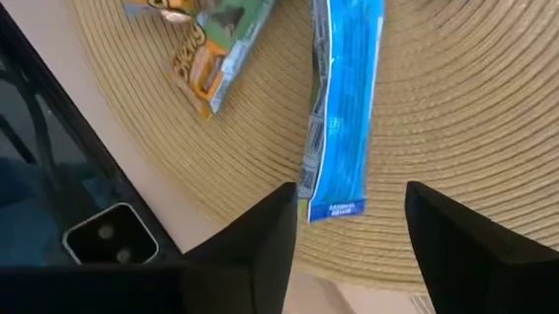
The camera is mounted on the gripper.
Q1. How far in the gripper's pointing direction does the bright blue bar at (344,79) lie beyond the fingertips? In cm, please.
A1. 4.5 centimeters along the approach axis.

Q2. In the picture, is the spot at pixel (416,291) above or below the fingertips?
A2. The spot at pixel (416,291) appears below the fingertips in the picture.

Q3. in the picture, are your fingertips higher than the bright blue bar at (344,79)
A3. No.

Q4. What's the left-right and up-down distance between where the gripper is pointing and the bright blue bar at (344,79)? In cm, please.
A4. Approximately 0.0 centimeters left and 3.1 centimeters up.

